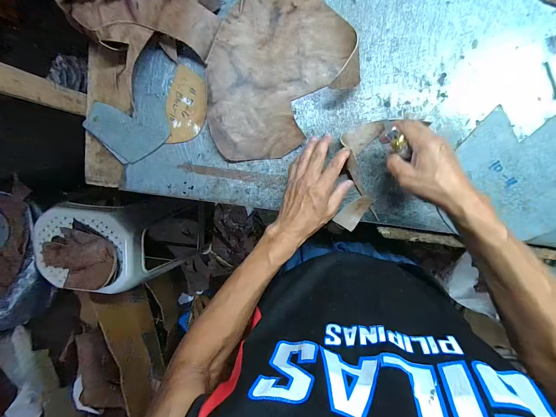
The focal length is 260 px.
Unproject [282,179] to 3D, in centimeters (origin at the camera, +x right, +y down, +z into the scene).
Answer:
(0.7, -5.1, 45.4)

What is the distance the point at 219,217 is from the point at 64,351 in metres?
0.87

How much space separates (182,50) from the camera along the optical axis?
1.425 feet

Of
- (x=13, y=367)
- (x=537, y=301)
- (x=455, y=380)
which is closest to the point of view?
(x=455, y=380)

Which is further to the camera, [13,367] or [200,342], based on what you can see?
[13,367]

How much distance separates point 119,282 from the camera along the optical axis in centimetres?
81.5

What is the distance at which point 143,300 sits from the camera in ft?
3.80

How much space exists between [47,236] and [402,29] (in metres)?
1.05

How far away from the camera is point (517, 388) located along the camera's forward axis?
20.9cm

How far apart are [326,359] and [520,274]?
229mm

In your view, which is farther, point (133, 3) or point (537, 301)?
point (133, 3)

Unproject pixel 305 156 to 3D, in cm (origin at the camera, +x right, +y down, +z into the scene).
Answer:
(4.3, -8.0, 40.1)

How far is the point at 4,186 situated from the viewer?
0.87 meters

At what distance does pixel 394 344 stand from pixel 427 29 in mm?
464

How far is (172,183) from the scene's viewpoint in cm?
46.4

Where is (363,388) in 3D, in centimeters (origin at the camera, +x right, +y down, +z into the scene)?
(7.1, 14.8, 21.4)

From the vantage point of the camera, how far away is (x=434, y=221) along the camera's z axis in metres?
0.42

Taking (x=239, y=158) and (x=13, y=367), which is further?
(x=13, y=367)

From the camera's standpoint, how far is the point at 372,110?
43.0 centimetres

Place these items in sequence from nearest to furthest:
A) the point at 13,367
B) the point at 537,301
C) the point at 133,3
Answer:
the point at 537,301 < the point at 133,3 < the point at 13,367

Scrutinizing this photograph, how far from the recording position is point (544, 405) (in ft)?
0.66

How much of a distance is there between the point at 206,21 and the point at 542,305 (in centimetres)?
56.7

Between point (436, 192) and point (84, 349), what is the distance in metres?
1.31
